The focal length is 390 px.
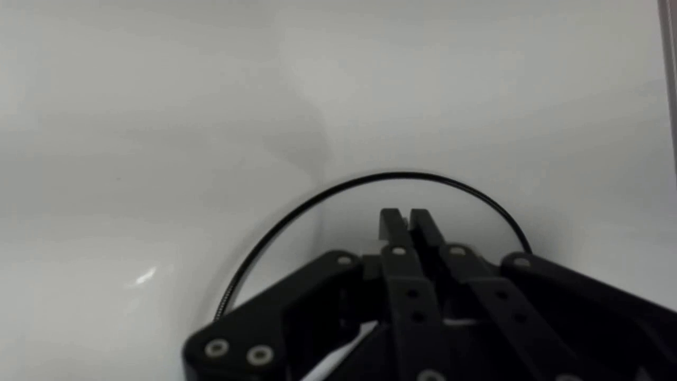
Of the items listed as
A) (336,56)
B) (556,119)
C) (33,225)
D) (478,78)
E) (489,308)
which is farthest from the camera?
(556,119)

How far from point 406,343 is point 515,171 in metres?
0.22

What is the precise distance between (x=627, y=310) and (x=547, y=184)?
0.19 meters

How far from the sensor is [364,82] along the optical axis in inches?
8.61

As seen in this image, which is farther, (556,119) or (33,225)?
(556,119)

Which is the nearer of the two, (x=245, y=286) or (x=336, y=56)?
(x=245, y=286)

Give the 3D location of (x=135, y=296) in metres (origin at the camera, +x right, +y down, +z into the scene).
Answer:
(-0.089, 0.045, 0.169)

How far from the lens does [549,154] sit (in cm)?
27.5

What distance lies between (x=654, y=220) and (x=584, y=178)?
90 millimetres

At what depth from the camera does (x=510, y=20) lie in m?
0.27

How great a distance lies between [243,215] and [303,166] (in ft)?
0.13

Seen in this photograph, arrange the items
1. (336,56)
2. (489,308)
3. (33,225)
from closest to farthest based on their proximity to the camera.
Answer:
(489,308) → (33,225) → (336,56)

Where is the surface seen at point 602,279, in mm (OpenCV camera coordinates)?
(196, 65, 290)

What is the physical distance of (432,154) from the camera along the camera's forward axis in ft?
0.77

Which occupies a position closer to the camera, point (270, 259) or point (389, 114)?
point (270, 259)

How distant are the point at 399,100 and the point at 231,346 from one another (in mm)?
177

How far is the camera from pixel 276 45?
0.655ft

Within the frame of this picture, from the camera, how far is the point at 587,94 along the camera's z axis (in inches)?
11.56

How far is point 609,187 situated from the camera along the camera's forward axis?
29.9 centimetres

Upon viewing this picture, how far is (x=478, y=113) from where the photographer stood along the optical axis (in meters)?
0.25

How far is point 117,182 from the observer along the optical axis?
16.8 centimetres

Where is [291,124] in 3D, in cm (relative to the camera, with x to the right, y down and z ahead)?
(-2.5, -3.5, 20.0)

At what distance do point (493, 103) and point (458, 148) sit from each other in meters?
0.04
